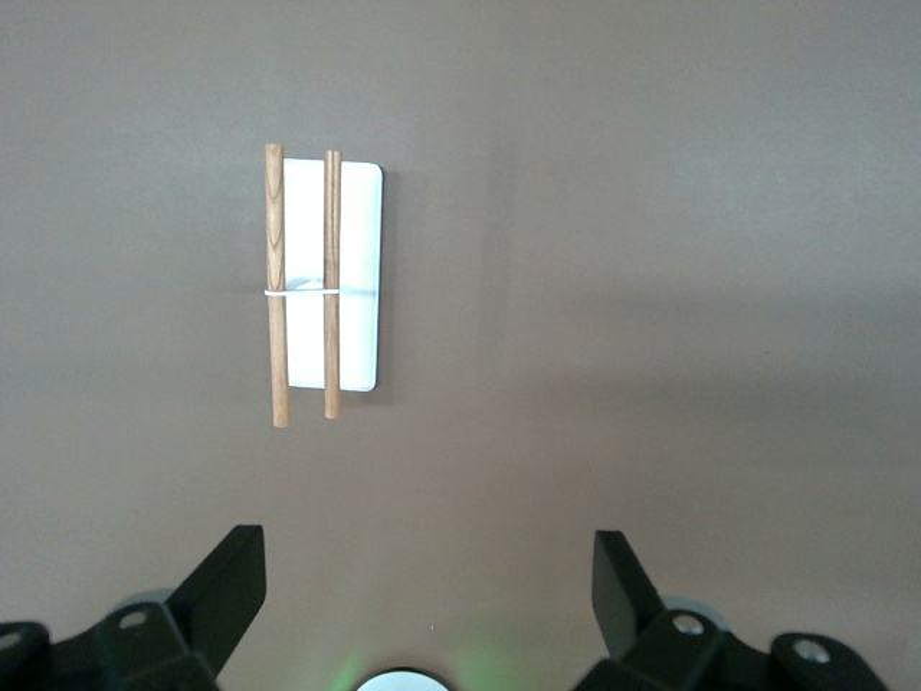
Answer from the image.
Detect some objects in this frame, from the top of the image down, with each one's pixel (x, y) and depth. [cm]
wooden stick: [274, 153], 44.5 cm
wooden stick: [331, 159], 47.0 cm
white rectangular board: [361, 183], 56.9 cm

